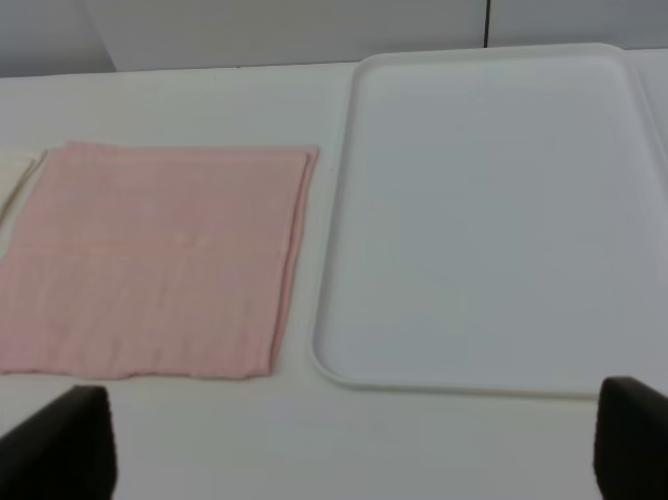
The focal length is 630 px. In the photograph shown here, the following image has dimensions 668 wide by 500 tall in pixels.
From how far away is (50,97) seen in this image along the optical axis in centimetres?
66.3

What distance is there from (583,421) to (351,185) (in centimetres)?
26.1

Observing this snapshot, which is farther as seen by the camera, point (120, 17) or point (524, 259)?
point (120, 17)

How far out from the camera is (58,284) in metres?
0.50

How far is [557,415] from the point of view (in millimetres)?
403

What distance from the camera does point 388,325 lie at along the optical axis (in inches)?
17.88

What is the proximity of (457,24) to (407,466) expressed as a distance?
44.3cm

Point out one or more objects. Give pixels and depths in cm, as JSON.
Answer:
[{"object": "pink towel", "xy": [157, 256], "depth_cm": 51.1}, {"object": "tray", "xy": [491, 209], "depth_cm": 51.7}]

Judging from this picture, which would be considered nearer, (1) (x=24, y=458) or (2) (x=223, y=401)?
(1) (x=24, y=458)

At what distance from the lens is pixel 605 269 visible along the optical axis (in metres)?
0.47

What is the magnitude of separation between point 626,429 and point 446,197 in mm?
432

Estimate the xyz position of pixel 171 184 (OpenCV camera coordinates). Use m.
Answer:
(-0.143, -0.058, 0.564)

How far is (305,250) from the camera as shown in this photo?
506mm

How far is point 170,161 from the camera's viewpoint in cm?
58.4

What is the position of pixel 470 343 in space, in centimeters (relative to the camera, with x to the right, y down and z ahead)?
(9.4, 6.5, 43.9)

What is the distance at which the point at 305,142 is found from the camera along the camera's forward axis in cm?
58.9

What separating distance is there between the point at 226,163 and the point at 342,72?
16.9 centimetres
